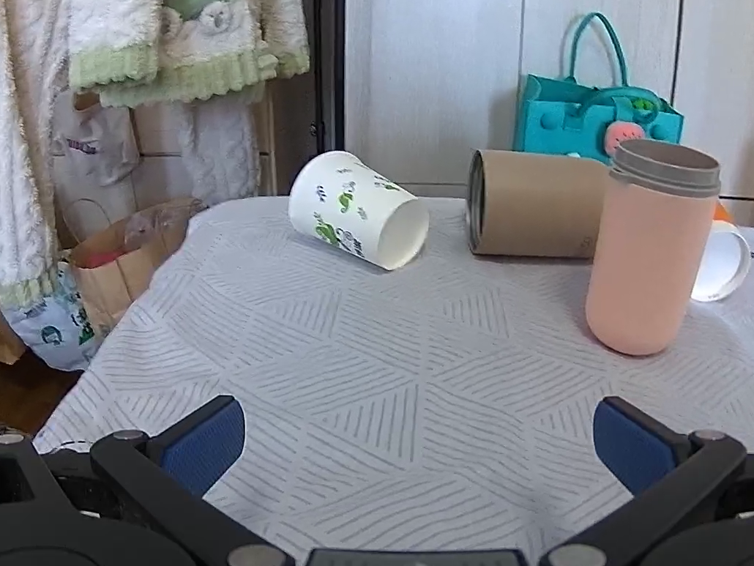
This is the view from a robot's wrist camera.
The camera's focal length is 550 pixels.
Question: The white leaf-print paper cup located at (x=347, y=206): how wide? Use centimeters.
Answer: About 5.7 cm across.

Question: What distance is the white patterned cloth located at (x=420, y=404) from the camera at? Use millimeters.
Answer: I'd estimate 254 mm.

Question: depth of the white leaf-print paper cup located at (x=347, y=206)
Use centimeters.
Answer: Looks like 35.8 cm.

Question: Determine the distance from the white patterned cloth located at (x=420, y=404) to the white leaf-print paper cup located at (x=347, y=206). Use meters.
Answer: Roughly 0.156 m in a straight line.

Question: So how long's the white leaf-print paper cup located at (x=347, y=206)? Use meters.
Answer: Maybe 0.099 m.

